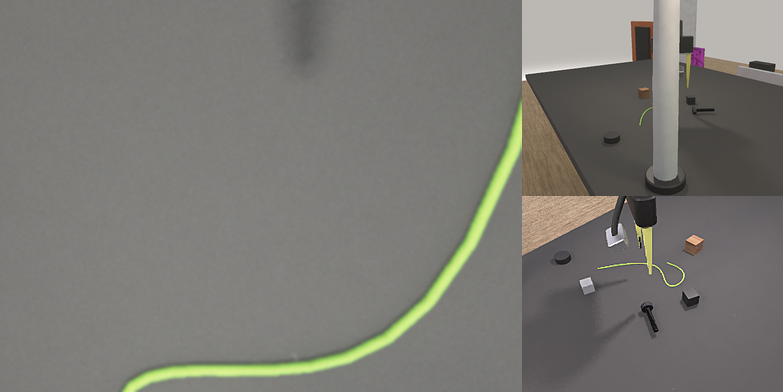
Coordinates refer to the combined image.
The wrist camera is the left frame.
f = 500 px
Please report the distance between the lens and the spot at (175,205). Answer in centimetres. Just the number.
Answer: 16
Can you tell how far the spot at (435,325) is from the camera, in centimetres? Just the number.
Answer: 19
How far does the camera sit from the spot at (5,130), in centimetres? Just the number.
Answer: 14
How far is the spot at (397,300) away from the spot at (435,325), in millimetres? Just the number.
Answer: 17
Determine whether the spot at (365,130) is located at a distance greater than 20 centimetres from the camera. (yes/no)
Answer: No.
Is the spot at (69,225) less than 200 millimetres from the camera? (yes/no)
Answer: Yes.
